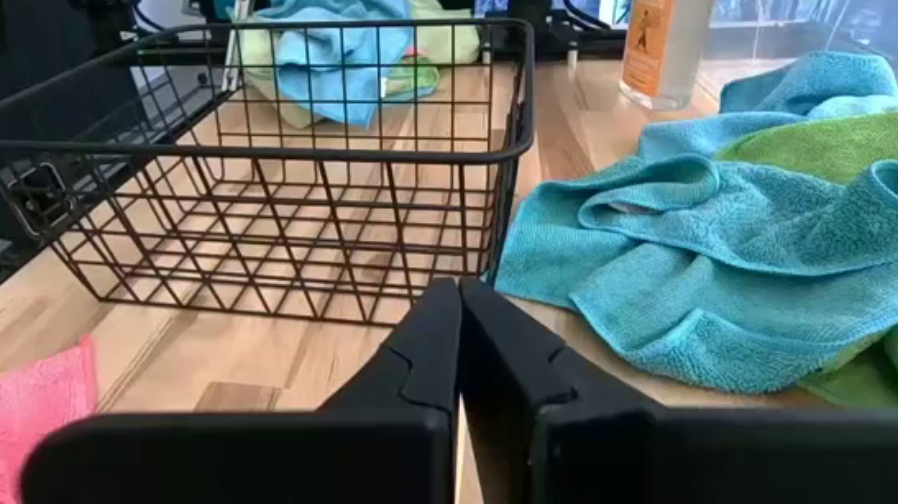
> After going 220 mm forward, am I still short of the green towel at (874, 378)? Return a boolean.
False
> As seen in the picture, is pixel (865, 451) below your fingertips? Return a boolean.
True.
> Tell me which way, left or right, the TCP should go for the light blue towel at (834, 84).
Right.
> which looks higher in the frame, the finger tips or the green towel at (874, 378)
The finger tips.
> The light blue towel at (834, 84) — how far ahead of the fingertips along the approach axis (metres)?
Approximately 0.293 m.
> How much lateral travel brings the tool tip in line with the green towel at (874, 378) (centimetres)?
19.8 cm right.
